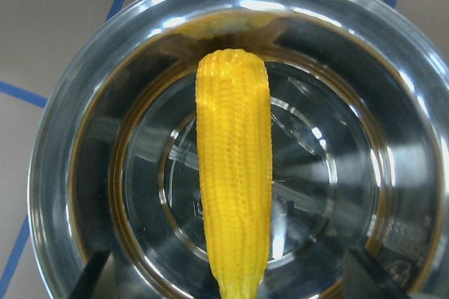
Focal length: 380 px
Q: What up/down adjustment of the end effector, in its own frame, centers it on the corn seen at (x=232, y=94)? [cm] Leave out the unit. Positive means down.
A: -6.7
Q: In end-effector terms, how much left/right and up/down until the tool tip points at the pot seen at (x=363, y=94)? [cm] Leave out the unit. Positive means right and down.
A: 9.3, -6.7
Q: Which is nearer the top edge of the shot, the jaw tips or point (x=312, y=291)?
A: the jaw tips
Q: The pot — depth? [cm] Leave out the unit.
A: 23.9
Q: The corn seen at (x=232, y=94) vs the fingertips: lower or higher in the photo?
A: higher
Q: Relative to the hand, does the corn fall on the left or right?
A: right
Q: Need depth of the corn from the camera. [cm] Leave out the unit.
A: 23.6
